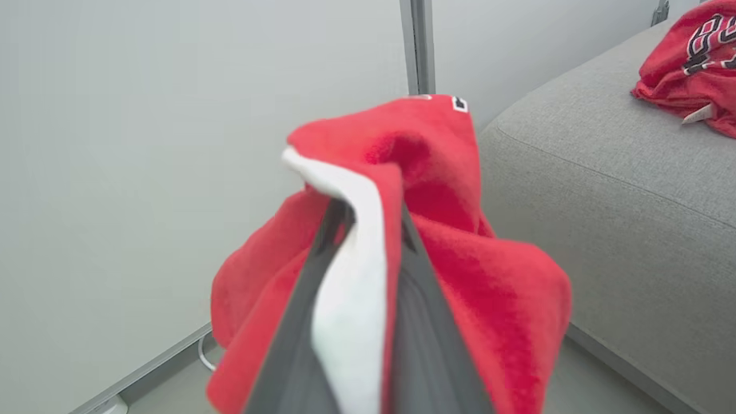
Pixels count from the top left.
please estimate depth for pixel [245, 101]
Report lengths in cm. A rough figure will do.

Close to 56 centimeters.

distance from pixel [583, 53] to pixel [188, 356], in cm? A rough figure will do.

I get 125 centimeters.

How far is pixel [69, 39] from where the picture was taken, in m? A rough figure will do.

Around 0.41 meters.

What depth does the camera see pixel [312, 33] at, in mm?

Around 575 millimeters.

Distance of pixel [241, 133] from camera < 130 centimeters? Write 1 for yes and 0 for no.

1

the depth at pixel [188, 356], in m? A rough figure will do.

0.74 meters.

